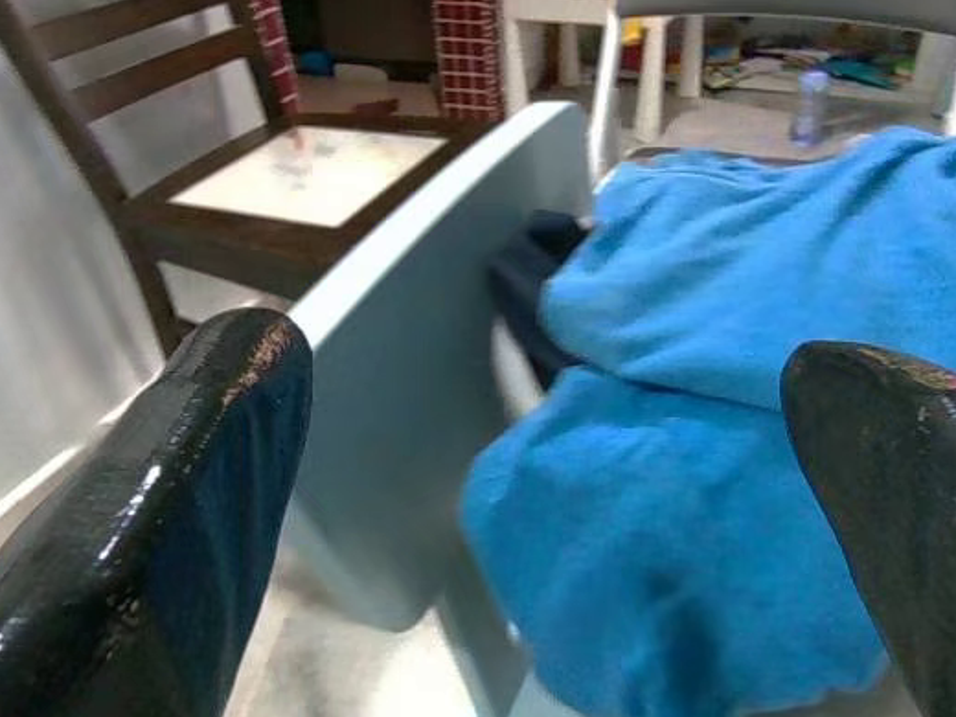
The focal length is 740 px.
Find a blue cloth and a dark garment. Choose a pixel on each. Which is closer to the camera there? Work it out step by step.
Blue cloth: at (648, 530), depth ≈ 26.6 cm
Dark garment: at (550, 236), depth ≈ 44.0 cm
Comparison: 26.6 < 44.0
Closer: blue cloth
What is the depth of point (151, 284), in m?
0.991
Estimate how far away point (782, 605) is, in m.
0.249
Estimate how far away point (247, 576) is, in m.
0.076
